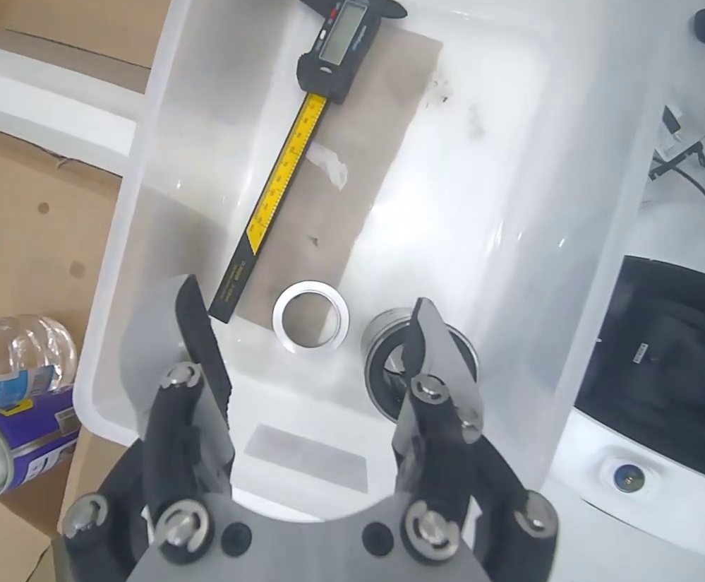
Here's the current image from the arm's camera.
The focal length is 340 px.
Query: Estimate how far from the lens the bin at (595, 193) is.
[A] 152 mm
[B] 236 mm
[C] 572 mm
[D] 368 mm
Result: A
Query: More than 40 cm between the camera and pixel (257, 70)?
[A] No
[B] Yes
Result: A
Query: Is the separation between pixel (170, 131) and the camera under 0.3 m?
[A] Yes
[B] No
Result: A
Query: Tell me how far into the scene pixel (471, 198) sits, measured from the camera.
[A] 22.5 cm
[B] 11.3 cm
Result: A
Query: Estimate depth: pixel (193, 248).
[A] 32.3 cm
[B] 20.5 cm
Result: B
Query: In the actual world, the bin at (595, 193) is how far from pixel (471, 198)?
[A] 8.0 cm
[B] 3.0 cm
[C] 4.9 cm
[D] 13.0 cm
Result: A
